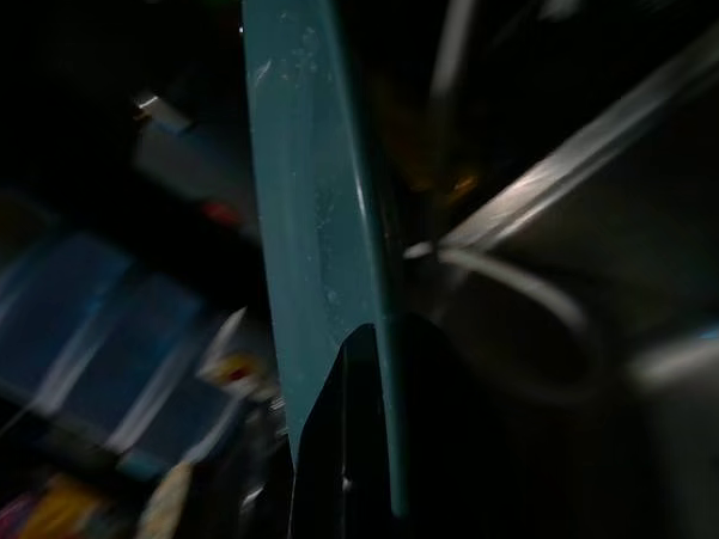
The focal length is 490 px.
<question>Is the surface at column 674, row 6 further away from the camera than the surface at column 105, row 268?
[a] No [b] Yes</question>
<answer>[a]</answer>
<question>What's the camera depth reading for the surface at column 164, row 449?
[a] 2.061 m [b] 0.616 m [c] 3.770 m [d] 1.127 m</question>
<answer>[b]</answer>
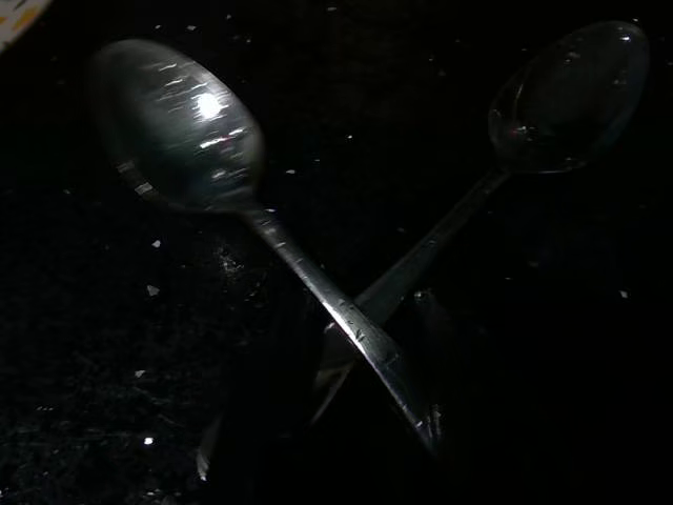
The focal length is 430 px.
<question>Is the surface at column 169, row 475 further away from the camera than the surface at column 144, row 45?
[a] No [b] Yes</question>
<answer>[a]</answer>
<question>What's the camera depth reading for the surface at column 189, row 323?
[a] 0.226 m [b] 0.120 m [c] 0.427 m</question>
<answer>[b]</answer>
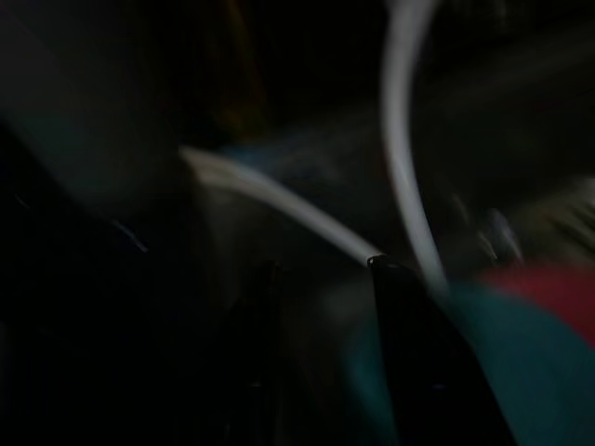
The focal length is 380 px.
<question>Is the surface at column 399, row 113 further away from the camera than the surface at column 298, row 173?
[a] No [b] Yes</question>
<answer>[a]</answer>
<question>What's the camera depth reading for the surface at column 288, row 191?
[a] 1.404 m [b] 2.889 m [c] 0.332 m [d] 0.682 m</question>
<answer>[c]</answer>
